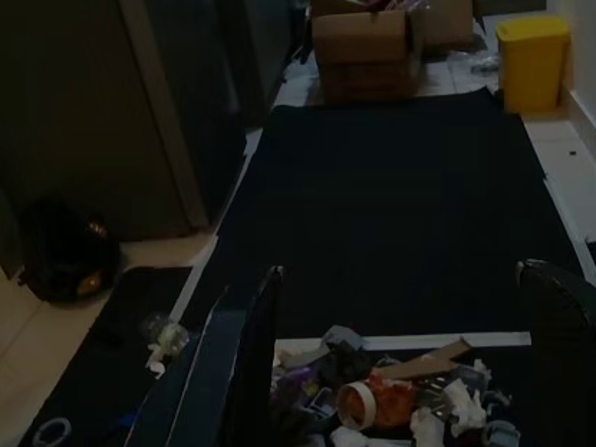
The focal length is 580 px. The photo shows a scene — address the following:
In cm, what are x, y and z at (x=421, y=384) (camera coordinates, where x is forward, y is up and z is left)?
(108.5, -29.4, -22.6)

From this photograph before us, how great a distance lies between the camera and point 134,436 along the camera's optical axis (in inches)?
3.03

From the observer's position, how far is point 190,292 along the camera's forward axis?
149.3 centimetres

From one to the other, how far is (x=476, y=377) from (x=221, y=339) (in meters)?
1.069

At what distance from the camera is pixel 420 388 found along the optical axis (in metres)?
1.078

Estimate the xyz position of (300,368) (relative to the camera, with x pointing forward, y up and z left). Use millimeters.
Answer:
(1159, -279, -6)

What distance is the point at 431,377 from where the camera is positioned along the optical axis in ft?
3.579

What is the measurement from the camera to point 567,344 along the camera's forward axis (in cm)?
8.9

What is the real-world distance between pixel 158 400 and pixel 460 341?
45.72 inches

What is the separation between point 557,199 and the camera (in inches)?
60.93

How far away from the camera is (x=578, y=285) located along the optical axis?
0.094 meters

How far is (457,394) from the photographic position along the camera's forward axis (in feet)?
3.398

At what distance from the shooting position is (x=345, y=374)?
44.13 inches

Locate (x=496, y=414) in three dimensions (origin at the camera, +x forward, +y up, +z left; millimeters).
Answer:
(1034, -336, -349)
